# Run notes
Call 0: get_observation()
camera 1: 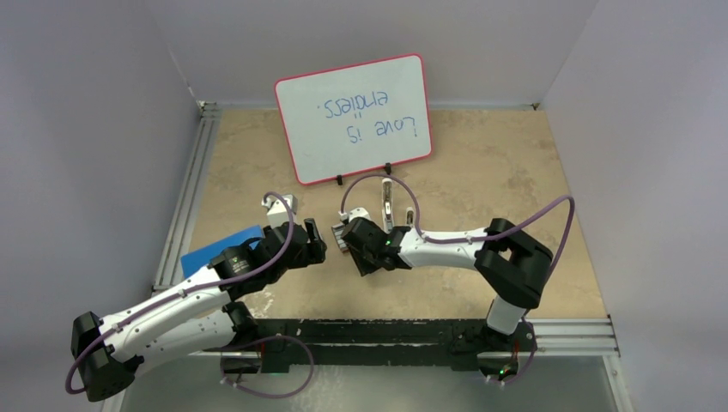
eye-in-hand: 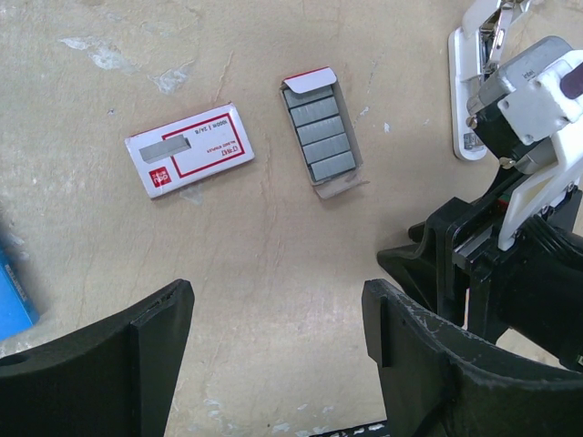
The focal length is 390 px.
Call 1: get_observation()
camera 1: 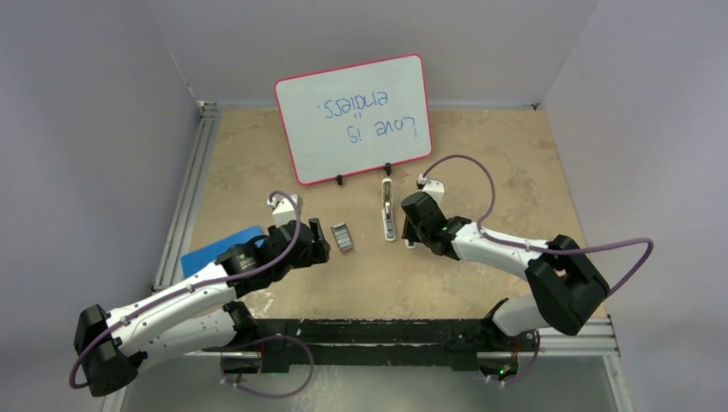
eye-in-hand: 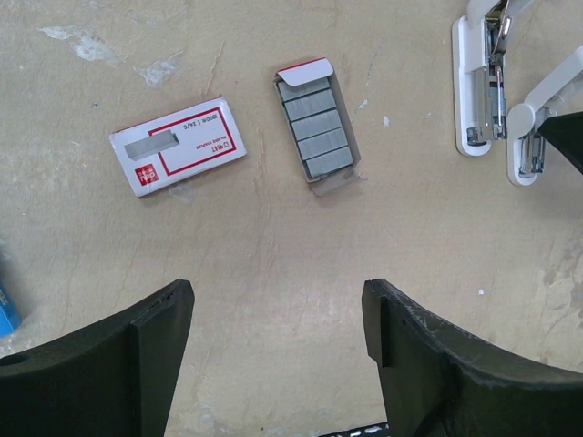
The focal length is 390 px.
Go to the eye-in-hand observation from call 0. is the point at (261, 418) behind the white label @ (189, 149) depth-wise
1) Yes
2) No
1
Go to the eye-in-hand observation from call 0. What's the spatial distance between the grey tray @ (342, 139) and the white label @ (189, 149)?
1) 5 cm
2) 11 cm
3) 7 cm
2
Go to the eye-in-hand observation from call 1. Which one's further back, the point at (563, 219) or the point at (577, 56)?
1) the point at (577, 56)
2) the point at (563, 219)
2
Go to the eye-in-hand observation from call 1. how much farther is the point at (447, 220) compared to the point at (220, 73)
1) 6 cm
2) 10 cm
1
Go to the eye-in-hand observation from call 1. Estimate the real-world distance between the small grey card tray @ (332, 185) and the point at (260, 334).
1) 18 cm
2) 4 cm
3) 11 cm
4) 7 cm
3
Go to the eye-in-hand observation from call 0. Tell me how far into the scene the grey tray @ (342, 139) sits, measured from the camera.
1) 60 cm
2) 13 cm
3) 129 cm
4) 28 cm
4
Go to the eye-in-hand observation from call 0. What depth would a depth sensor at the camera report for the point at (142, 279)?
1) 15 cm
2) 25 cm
2
